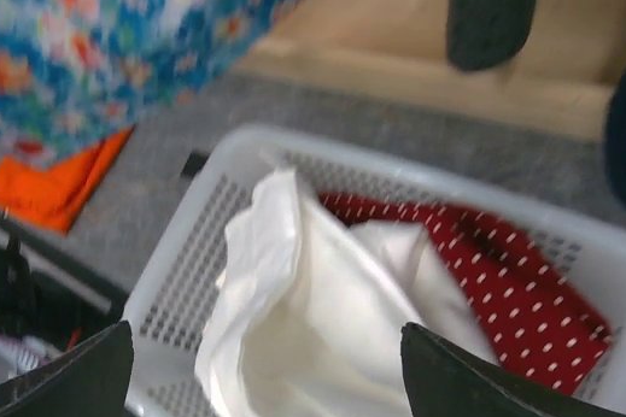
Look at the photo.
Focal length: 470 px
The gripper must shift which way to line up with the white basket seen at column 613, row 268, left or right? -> right
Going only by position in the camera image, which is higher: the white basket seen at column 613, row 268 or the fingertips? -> the white basket seen at column 613, row 268
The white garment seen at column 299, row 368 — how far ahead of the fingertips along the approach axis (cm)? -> 6.0
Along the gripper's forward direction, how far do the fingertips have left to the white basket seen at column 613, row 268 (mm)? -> 101
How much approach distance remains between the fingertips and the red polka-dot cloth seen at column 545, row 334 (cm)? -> 6.5
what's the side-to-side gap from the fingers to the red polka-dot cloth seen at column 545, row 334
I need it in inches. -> right by 6.3
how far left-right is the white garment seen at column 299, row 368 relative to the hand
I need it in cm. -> right by 1.9
